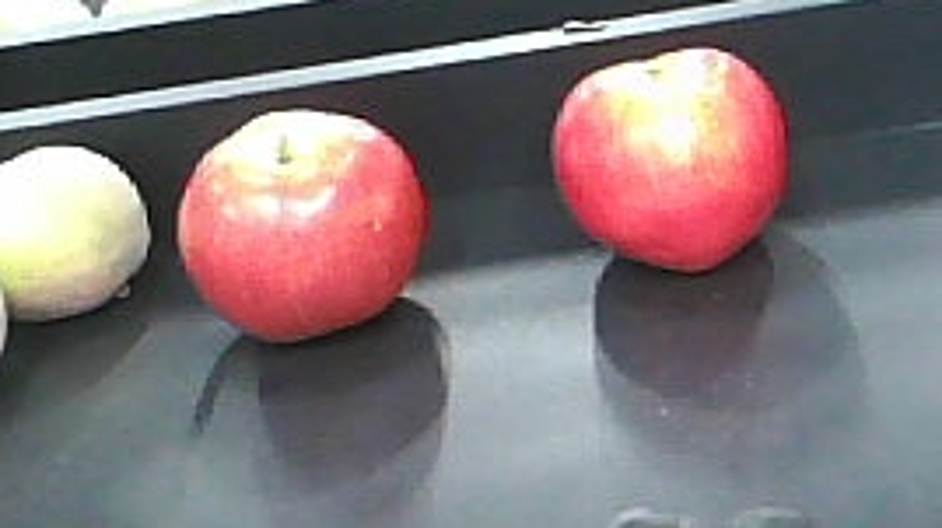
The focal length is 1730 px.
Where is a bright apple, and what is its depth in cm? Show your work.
Location: (302, 211)
Opposite edges: (180, 225), (425, 225)
Size in pixels = 425 - 180 = 245 px
Actual size ≈ 9.8 cm
Depth = focal length × actual size / size in pixels = 1730 × 9.8 / 245 = 69.2 cm
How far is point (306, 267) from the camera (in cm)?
69.5
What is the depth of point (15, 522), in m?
0.639
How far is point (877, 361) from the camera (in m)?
0.660
